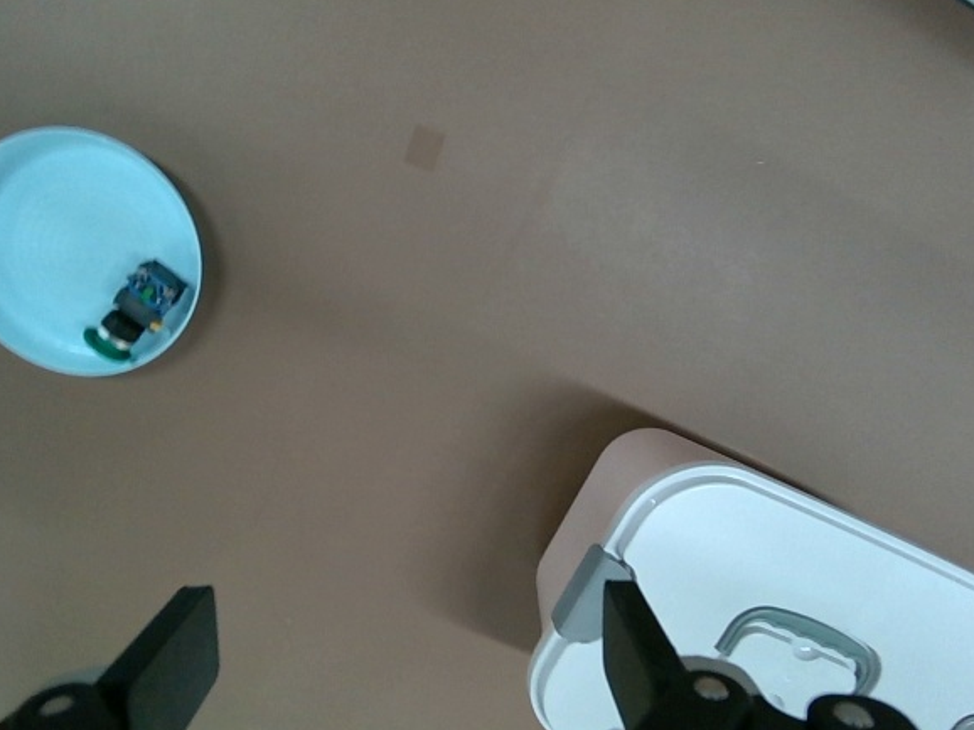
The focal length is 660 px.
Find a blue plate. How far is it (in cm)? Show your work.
Location: (29, 221)
Endpoints: (22, 356), (126, 146)
Span in pixels = √((126 − 22)² + (356 − 146)²) = 234 px
True span ≈ 18.4 cm
Distance from the camera = focal length × true span / span in pixels = 660 × 18.4 / 234 = 51.9 cm
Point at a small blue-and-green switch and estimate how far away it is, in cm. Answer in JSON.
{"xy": [144, 300], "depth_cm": 48.6}
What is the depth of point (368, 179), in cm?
50.0
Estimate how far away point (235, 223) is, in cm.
50.4
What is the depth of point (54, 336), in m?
0.514
